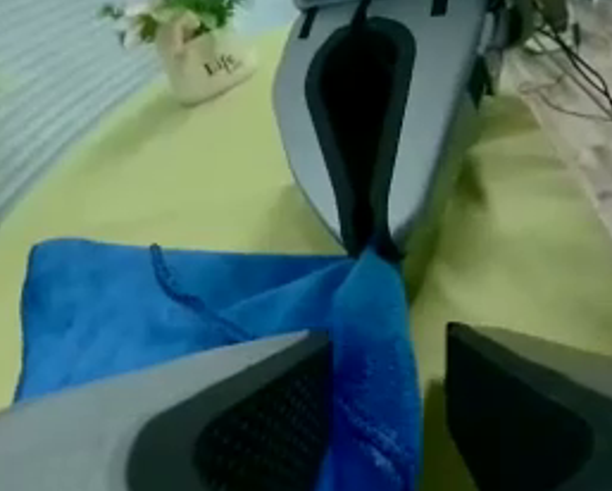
**Pixel (401, 144) is less than 1.8 inches from camera, true? (yes/no)**
no

**how far away is pixel (482, 301) from the camera in this shot**
approximately 5.1 inches

**How far is pixel (398, 182) from me, looking through this camera?**
approximately 4.3 inches

**Which has the lower depth value, pixel (448, 158) or pixel (360, 203)?**
pixel (448, 158)

**From the camera's point of view, is pixel (315, 39) more than 10 inches away? (yes/no)**
no

**What's the depth to pixel (510, 313)?**
approximately 4.7 inches

